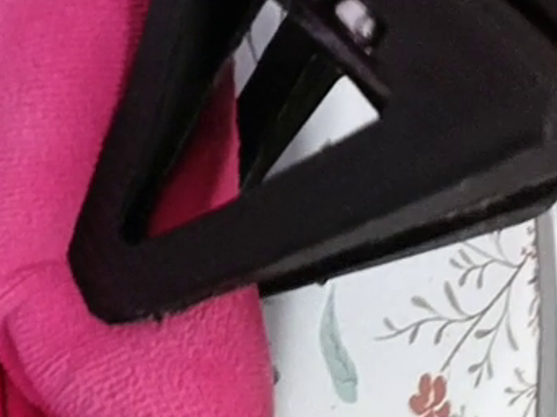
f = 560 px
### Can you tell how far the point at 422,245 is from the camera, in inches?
4

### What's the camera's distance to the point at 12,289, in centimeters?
8

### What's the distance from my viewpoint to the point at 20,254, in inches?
3

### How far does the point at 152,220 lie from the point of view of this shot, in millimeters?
85

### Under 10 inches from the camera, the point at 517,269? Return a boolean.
true

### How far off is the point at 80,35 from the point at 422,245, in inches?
3

